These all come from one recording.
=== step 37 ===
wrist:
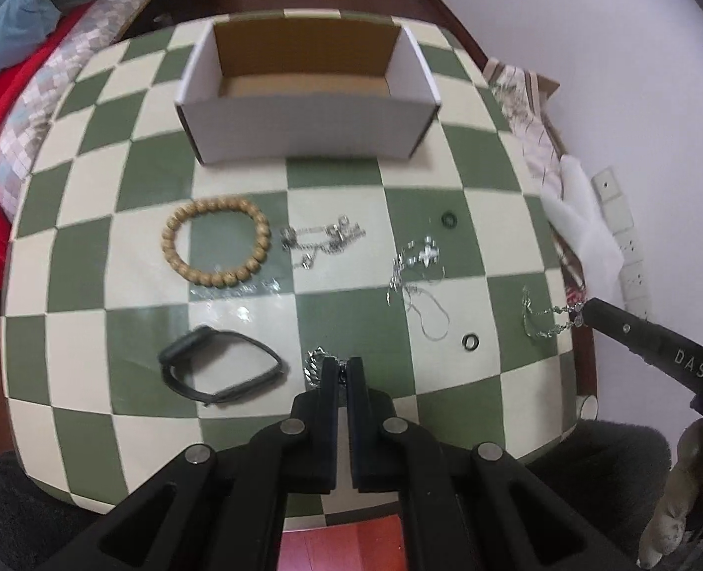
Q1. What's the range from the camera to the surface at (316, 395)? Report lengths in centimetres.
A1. 10.0

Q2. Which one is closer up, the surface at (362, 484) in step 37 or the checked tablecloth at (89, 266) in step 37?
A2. surface at (362, 484) in step 37

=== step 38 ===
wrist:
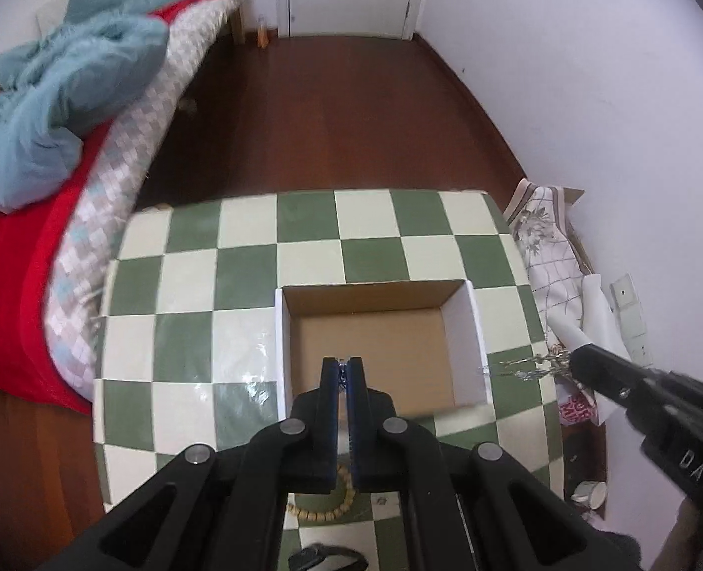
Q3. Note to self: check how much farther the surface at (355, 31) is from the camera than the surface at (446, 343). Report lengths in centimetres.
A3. 125.4

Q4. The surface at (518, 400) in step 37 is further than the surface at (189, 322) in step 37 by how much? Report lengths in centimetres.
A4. 2.9

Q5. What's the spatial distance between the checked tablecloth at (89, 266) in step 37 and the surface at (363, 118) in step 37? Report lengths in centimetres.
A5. 24.4

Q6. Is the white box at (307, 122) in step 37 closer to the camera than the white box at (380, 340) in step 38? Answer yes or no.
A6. yes

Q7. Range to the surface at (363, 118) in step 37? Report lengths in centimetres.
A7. 19.1

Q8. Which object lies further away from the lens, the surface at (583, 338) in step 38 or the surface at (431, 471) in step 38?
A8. surface at (583, 338) in step 38

